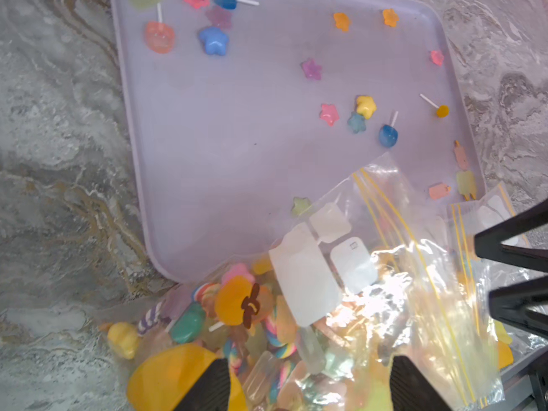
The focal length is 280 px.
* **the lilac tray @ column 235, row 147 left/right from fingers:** Left 65 mm.
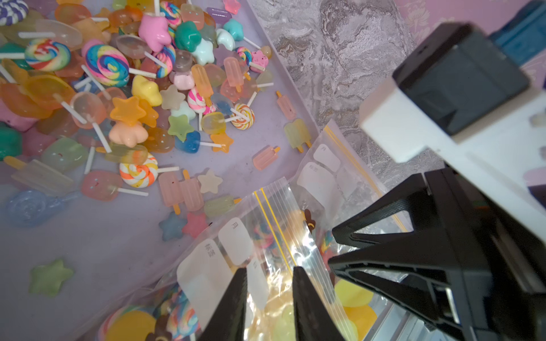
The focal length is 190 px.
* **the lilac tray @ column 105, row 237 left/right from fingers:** Left 124 mm.
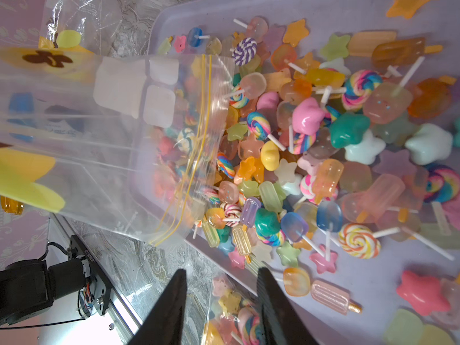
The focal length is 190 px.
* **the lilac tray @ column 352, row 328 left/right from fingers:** Right 105 mm.
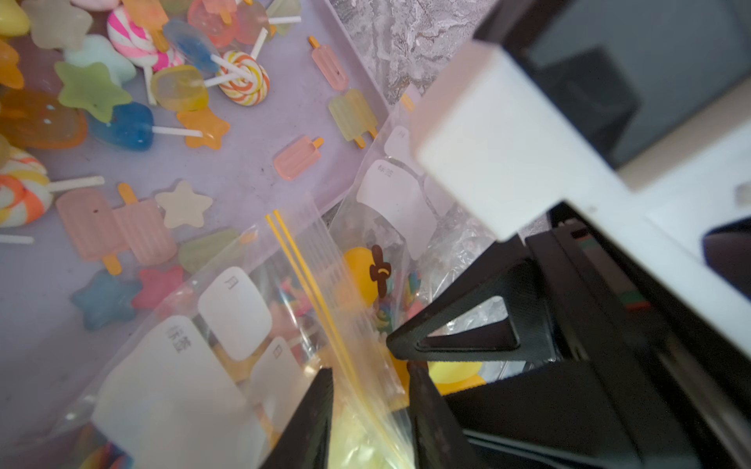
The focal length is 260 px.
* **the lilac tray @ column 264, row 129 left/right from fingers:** Left 62 mm.
